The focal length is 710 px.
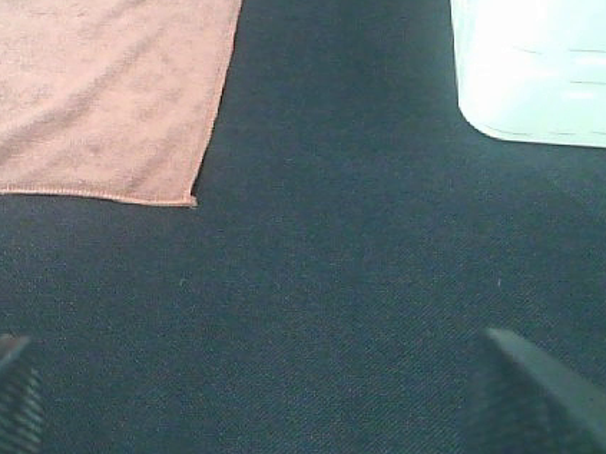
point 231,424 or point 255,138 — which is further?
point 255,138

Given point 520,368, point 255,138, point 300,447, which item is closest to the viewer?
point 520,368

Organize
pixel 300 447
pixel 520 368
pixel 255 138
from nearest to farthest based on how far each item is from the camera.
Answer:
pixel 520 368, pixel 300 447, pixel 255 138

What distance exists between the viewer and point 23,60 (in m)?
0.52

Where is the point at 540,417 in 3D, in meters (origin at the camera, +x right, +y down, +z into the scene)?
(0.031, 0.025, 0.098)

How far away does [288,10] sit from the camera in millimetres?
566

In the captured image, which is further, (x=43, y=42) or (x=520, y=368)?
(x=43, y=42)

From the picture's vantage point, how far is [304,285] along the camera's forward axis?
41.9 cm

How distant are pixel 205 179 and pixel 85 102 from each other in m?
0.11

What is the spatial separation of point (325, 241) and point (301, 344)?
0.233 feet

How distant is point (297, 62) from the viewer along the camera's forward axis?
1.745 feet

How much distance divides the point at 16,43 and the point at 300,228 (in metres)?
0.27

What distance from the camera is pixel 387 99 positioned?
0.51 meters

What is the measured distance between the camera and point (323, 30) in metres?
0.55

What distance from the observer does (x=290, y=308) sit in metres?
0.41

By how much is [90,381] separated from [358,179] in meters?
0.21

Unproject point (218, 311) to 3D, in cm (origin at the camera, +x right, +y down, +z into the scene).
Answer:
(-4.8, 4.8, 40.6)

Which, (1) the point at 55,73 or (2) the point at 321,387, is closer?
(2) the point at 321,387

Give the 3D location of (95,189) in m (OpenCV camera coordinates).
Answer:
(-0.133, -0.024, 0.449)

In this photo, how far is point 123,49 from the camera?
20.80 inches

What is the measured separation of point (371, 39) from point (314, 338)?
0.26 meters

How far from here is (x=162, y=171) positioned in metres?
0.46

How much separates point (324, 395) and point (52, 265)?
17.5cm
